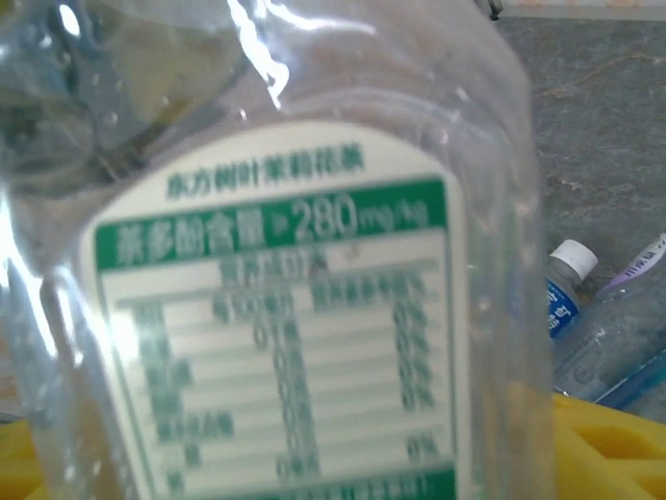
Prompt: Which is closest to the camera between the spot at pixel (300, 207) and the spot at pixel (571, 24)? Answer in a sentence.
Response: Of the spot at pixel (571, 24) and the spot at pixel (300, 207), the one nearer the lens is the spot at pixel (300, 207).

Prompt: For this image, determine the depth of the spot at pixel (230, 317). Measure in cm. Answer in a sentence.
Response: The spot at pixel (230, 317) has a depth from the camera of 5.0 cm.

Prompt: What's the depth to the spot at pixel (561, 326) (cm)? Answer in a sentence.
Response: The spot at pixel (561, 326) lies at roughly 30.5 cm from the camera.

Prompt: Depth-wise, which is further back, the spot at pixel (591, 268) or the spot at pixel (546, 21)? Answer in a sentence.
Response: Of the spot at pixel (591, 268) and the spot at pixel (546, 21), the one sitting further away is the spot at pixel (546, 21).

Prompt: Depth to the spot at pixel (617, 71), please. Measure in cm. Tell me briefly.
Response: The depth of the spot at pixel (617, 71) is 44.1 cm.

